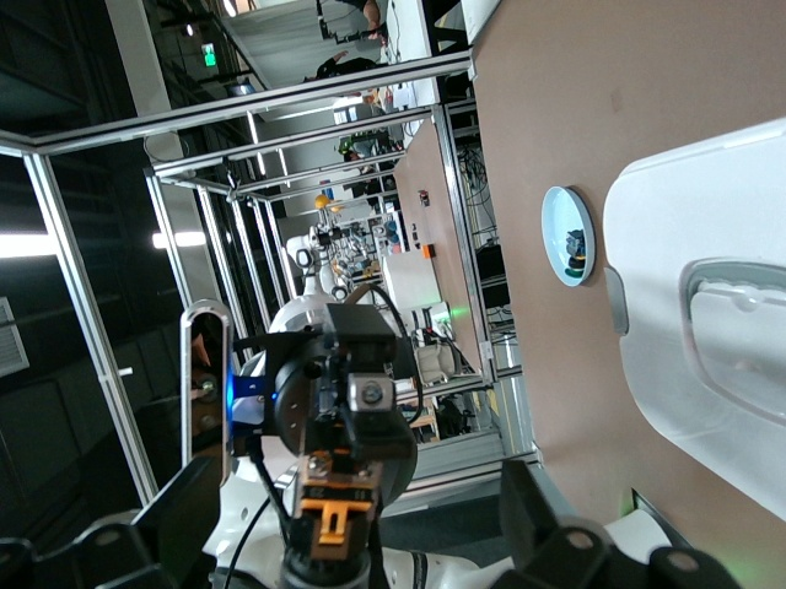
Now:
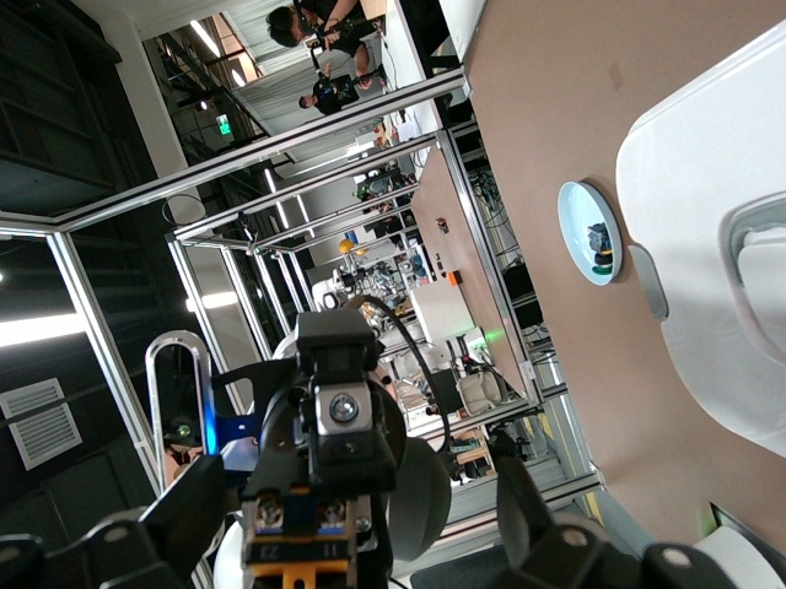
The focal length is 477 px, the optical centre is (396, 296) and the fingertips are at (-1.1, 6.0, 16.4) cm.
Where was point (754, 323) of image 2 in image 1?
[695, 353]
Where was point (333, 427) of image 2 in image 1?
[363, 406]
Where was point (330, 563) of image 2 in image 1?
[358, 504]
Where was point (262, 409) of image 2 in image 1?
[272, 373]
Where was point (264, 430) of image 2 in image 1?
[280, 393]
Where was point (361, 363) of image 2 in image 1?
[383, 357]
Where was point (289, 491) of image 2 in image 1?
[332, 450]
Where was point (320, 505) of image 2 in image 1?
[355, 463]
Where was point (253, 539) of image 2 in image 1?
[306, 482]
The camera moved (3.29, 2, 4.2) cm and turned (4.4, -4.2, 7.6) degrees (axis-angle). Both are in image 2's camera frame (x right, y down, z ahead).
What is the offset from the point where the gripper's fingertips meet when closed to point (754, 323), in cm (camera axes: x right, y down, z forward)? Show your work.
Match in image 1: (695, 353)
Lens distortion: small
Corrected for the turn = (695, 353) rotated by (-4.4, 4.2, -7.6) degrees = (757, 349)
Shift in y = 349 - 323 = 26 px
Pixels from centre = 349 - 296 = 53 px
Depth = (focal length * move down - pixels from centre * move ahead) / shift = (477 * 2 - 53 * 4.2) / 26 = (954 - 222.6) / 26 = 731.4 / 26 = 28.1 cm
Right of the camera ≈ 21.4 cm
Down from the camera ≈ 1.6 cm
From the fingertips = (right, down, depth) - fingertips = (21.4, 1.6, 28.1) - (-1.1, 6.0, 16.4) = (22.5, -4.4, 11.7) cm
If I closed now, would that point be between the fingertips? no
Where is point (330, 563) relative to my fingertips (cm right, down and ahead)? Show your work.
Match in image 1: (358, 504)
Lens distortion: small
Corrected for the turn = (358, 504) rotated by (-4.4, 4.2, -7.6) degrees = (424, 550)
Shift in x = 424 - 330 = 94 px
Pixels from centre = 424 - 396 = 28 px
Depth = (focal length * move right - pixels from centre * move ahead) / shift = (477 * 3.29 - 28 * 4.2) / 94 = (1569.33 - 117.6) / 94 = 1451.73 / 94 = 15.4 cm
Right of the camera = (x - centre x) * depth / focal length = (330 - 396) * 15.4 / 477 = -2.1 cm
Down from the camera = (y - centre y) * depth / focal length = (563 - 296) * 15.4 / 477 = 8.6 cm
From the fingertips = (right, down, depth) - fingertips = (-2.1, 8.6, 15.4) - (-1.1, 6.0, 16.4) = (-1.0, 2.6, -1.0) cm
If I closed now, would that point be between the fingertips? no
